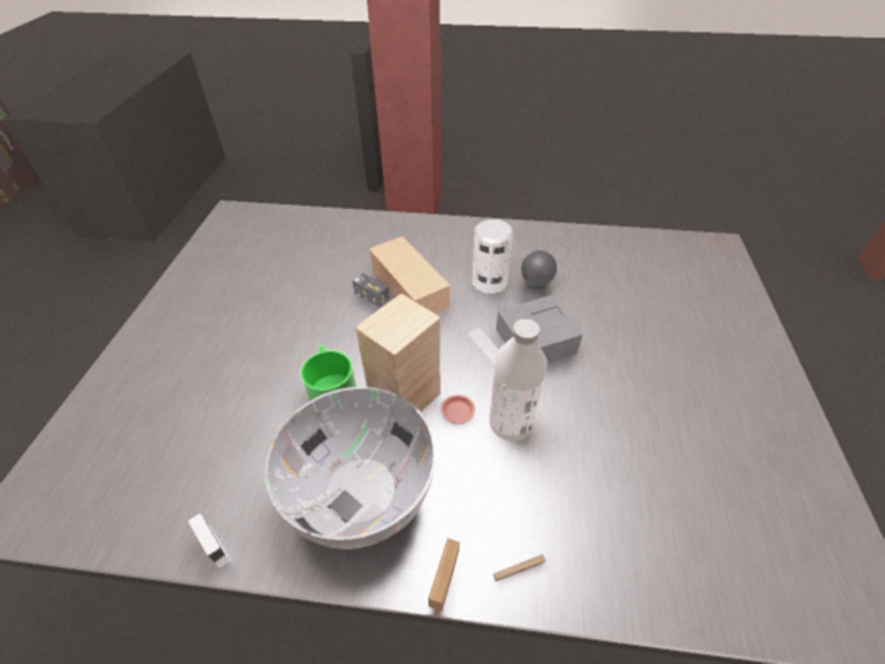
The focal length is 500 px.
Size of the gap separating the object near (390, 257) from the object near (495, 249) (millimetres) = 66
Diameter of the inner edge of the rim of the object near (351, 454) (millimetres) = 196
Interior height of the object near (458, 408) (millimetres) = 8
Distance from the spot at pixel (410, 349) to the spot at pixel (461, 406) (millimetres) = 167
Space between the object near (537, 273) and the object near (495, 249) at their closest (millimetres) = 23
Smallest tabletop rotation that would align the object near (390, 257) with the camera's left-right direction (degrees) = 58
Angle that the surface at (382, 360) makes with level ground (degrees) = 90
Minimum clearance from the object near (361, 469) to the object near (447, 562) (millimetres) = 45
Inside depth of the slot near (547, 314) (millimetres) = 3
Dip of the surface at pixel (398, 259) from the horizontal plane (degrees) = 0
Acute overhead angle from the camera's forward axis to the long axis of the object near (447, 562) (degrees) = 18
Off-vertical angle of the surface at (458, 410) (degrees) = 90
